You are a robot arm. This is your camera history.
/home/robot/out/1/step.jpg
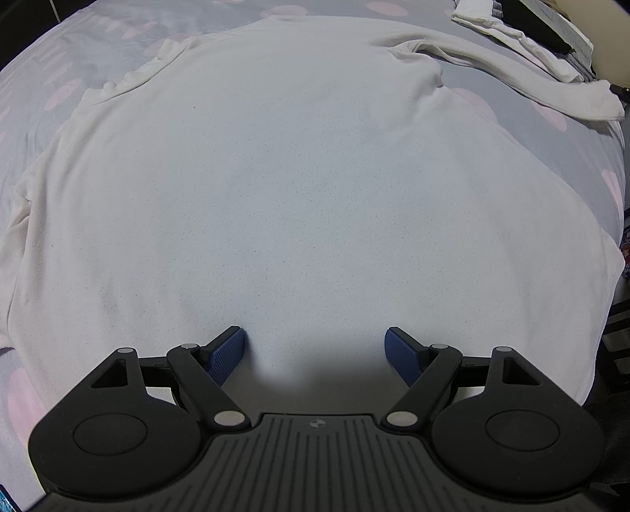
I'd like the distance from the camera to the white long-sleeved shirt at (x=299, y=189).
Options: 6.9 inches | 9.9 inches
6.9 inches
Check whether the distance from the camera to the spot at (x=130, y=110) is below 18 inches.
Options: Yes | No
Yes
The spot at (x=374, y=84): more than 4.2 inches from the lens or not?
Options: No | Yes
Yes
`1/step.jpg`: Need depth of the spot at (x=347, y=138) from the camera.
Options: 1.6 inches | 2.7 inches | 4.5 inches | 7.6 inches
7.6 inches
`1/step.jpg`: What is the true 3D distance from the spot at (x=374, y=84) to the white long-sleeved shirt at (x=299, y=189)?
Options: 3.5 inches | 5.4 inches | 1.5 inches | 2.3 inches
5.4 inches
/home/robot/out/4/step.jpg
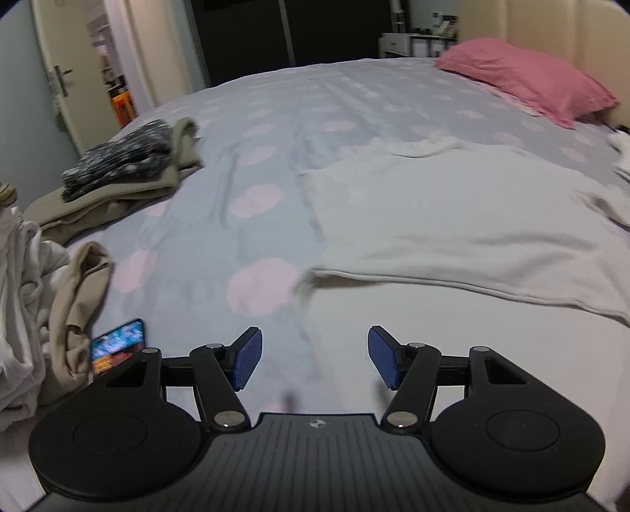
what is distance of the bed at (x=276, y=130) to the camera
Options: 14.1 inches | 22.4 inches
22.4 inches
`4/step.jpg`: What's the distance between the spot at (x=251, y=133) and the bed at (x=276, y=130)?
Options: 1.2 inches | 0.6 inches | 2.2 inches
2.2 inches
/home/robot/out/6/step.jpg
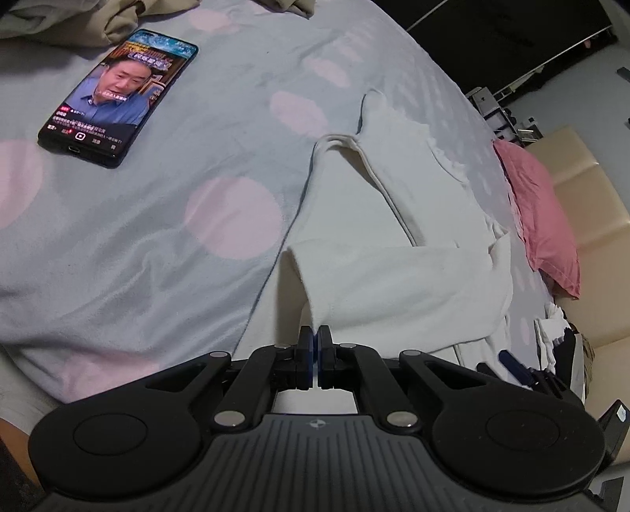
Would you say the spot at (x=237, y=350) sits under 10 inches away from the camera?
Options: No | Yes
Yes
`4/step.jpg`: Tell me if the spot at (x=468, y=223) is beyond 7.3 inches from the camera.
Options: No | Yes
Yes
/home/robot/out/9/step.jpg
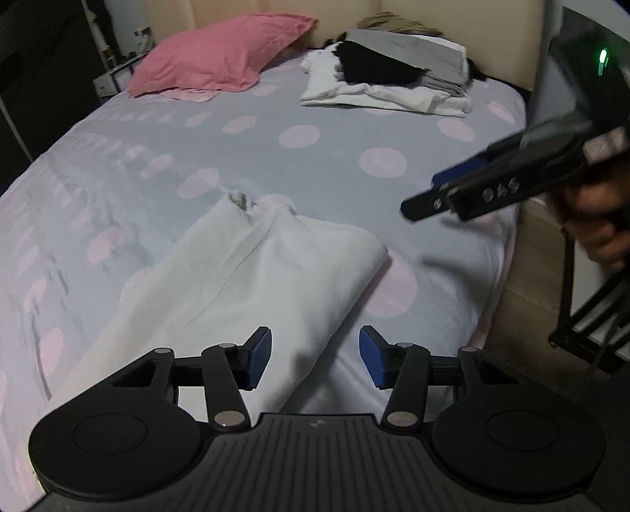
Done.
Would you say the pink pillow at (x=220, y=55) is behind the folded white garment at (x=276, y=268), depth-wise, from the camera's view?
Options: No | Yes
Yes
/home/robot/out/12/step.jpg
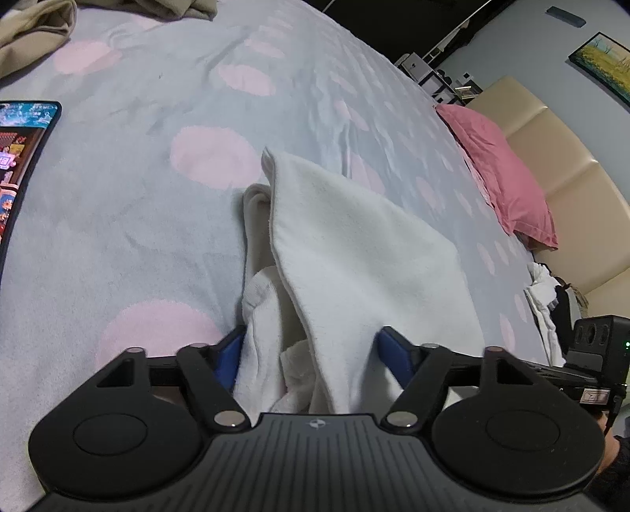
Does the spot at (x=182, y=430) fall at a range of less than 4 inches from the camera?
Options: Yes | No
Yes
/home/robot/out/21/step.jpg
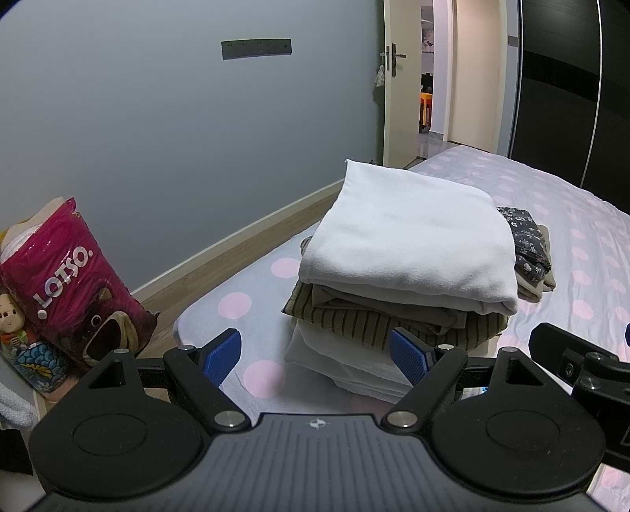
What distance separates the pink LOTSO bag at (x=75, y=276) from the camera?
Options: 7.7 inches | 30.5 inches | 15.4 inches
30.5 inches
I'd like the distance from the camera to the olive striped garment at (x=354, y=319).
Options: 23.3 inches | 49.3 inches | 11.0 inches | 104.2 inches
11.0 inches
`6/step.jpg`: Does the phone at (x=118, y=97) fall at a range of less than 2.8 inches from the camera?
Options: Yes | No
No
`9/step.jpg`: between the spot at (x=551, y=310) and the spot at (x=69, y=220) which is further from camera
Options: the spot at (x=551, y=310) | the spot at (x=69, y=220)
the spot at (x=551, y=310)
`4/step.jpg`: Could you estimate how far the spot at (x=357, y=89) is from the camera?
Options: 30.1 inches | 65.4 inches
30.1 inches
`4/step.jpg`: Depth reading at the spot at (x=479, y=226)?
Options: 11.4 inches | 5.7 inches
11.4 inches
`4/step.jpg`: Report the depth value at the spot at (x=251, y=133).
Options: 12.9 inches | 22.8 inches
22.8 inches
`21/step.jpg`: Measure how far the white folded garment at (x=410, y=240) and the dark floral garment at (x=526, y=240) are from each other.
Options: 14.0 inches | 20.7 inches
14.0 inches
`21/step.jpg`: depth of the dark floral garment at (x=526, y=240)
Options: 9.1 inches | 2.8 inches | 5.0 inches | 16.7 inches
16.7 inches
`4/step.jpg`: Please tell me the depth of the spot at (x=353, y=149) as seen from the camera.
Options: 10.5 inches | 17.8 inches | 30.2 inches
17.8 inches
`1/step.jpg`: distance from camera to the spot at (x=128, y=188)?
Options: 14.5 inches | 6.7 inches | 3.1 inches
6.7 inches
